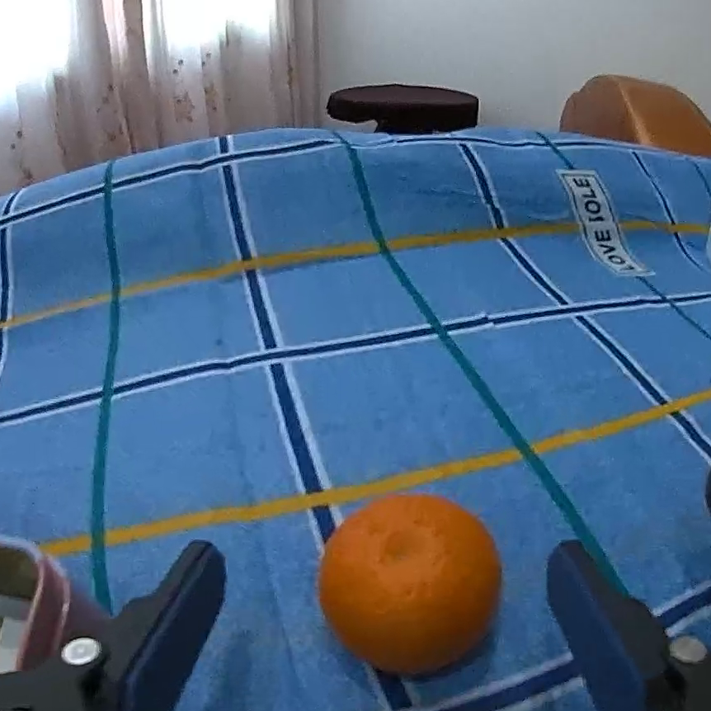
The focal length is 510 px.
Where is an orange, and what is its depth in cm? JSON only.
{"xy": [410, 567], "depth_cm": 11.2}
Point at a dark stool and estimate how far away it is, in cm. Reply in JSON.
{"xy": [401, 110], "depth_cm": 163.4}
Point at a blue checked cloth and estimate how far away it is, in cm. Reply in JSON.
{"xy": [286, 385], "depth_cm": 20.2}
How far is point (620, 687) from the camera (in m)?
0.070
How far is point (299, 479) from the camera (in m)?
0.168
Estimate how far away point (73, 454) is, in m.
0.173
